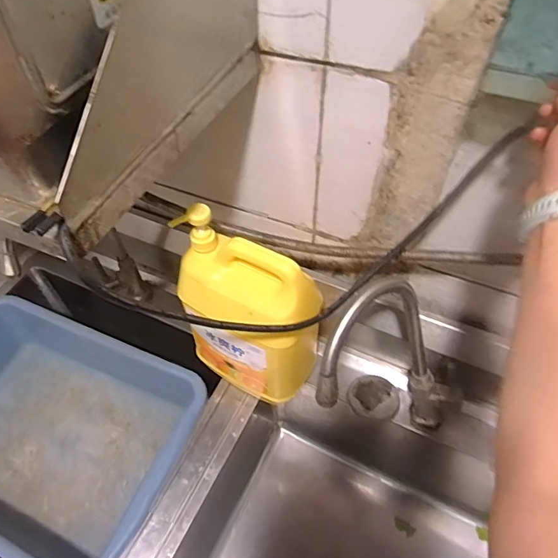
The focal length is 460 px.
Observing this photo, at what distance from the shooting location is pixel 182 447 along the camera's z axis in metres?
0.702

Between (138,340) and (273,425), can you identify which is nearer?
(273,425)

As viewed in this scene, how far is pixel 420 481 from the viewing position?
37.46 inches

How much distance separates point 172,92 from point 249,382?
44.7 cm

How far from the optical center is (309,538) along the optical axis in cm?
85.0

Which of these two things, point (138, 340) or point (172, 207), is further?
point (138, 340)

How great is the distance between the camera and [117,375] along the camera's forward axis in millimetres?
933

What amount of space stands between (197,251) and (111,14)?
311 millimetres

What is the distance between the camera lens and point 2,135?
0.292 metres

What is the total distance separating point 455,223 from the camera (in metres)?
0.582

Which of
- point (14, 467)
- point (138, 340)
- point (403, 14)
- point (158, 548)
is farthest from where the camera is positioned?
point (138, 340)

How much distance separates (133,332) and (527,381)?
951 millimetres

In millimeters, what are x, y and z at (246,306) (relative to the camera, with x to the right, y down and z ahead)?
(-43, 38, 580)

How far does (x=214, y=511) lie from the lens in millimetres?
842

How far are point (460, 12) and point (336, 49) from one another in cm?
12.1

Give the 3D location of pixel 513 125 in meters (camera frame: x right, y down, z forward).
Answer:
(0.224, -0.145, 0.471)

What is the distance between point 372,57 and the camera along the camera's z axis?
48.8cm

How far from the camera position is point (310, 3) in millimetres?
474

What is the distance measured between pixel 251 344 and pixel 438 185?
0.987ft

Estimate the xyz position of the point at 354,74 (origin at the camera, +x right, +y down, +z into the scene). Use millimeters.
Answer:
(78, -215, 513)

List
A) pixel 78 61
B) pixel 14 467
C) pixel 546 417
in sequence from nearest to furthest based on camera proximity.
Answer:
pixel 546 417 → pixel 78 61 → pixel 14 467

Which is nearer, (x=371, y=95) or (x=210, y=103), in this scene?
(x=210, y=103)

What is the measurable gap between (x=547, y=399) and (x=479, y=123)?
0.311 m
